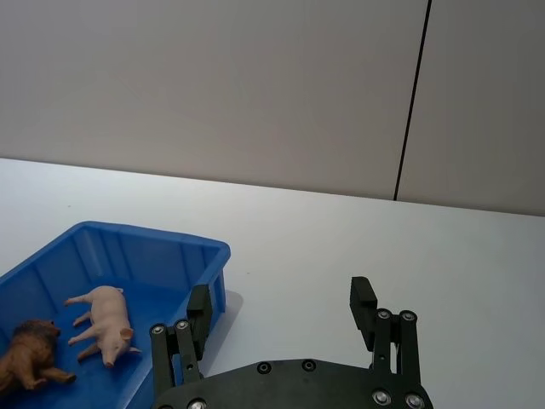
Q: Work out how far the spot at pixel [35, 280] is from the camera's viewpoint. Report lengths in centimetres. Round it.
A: around 31 centimetres
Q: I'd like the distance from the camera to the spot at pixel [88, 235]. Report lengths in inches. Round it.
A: around 14 inches
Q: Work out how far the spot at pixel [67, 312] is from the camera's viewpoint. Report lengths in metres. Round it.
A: around 0.34 metres
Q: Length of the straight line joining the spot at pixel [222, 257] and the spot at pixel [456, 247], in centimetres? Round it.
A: around 31 centimetres
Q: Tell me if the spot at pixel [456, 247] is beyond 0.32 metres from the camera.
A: yes
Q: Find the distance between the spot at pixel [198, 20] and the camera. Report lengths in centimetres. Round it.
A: around 49 centimetres
